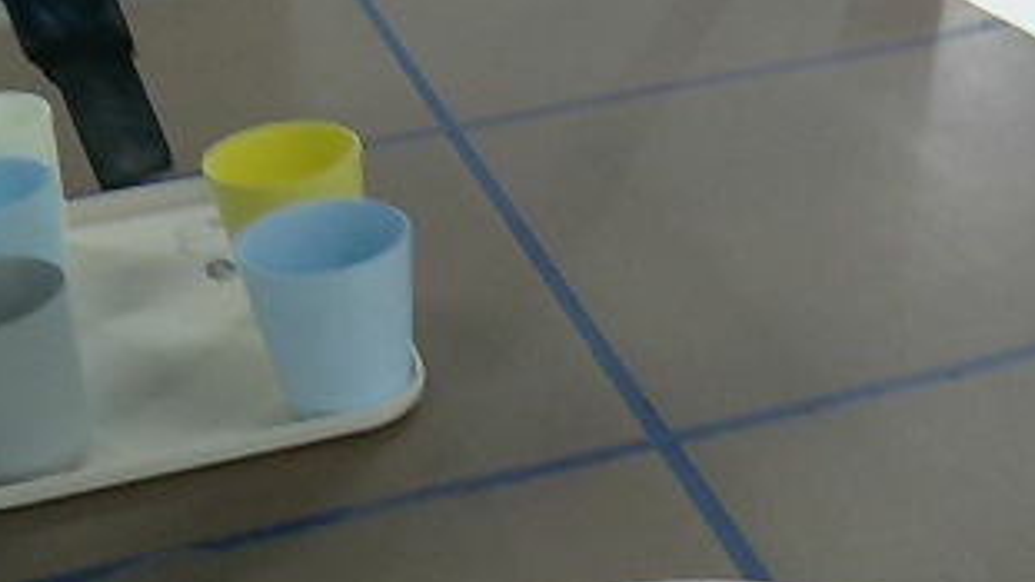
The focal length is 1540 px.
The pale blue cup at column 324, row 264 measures 7 cm across.
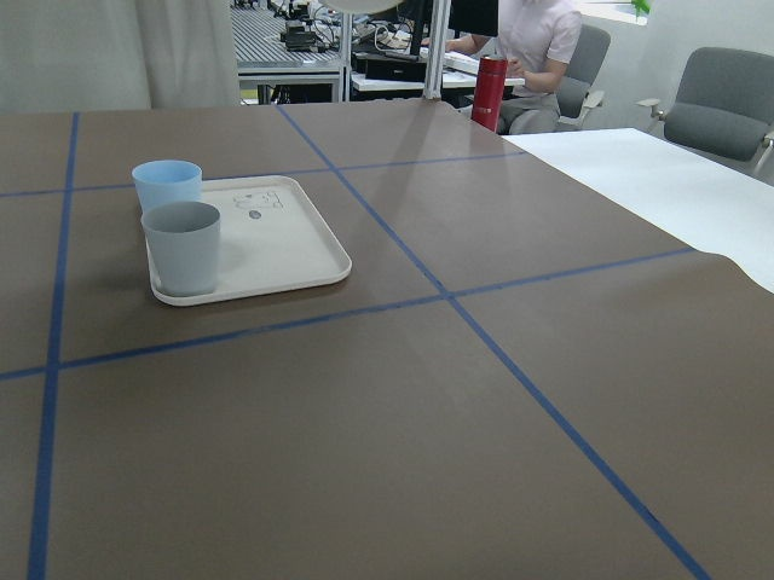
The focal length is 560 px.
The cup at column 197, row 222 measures 7 cm across.
